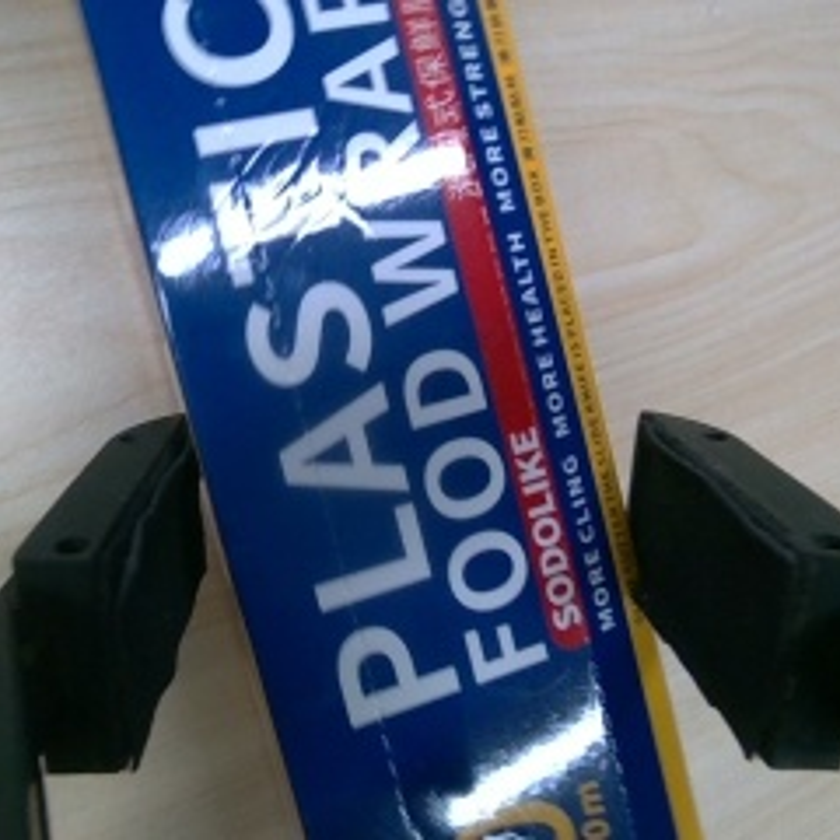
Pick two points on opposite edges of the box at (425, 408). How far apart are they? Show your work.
Actual size ≈ 4.7 cm
Endpoints: (204, 464), (591, 367)
Size in the image = √((591 − 204)² + (464 − 367)²) = 399 px
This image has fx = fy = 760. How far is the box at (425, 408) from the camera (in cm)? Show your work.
Distance from the camera = focal length × actual size / size in the image = 760 × 4.7 / 399 = 9.0 cm
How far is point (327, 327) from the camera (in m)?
0.084
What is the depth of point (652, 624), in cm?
9.3
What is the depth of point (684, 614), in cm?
8.6
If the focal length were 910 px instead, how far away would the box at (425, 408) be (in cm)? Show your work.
Distance from the camera = focal length × actual size / size in the image = 910 × 4.7 / 399 = 10.7 cm
